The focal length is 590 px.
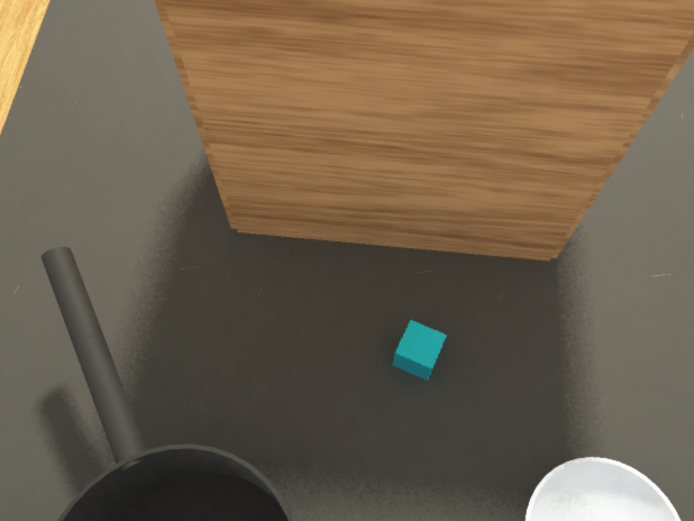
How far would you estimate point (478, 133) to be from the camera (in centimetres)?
43.3

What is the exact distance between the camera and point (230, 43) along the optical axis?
386 millimetres

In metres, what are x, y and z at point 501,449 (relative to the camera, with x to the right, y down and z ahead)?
(0.132, 0.161, 0.496)

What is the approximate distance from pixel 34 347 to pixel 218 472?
212 millimetres

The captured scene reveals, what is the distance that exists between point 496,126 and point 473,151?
0.103 ft

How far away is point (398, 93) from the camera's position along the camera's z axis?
0.408m

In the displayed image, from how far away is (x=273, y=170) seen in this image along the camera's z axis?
1.644 ft

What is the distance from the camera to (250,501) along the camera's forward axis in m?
0.474

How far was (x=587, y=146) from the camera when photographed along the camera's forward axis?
1.419 ft

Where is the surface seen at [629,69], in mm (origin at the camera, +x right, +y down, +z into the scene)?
(177, -120, 367)

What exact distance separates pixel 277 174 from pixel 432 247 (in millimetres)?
175

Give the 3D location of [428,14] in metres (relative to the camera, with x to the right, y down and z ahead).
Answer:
(0.048, -0.145, 0.349)

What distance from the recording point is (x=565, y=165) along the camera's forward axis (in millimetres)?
454

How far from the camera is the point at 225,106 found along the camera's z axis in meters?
0.438

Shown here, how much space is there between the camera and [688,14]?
0.329m

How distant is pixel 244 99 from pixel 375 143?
0.103 m
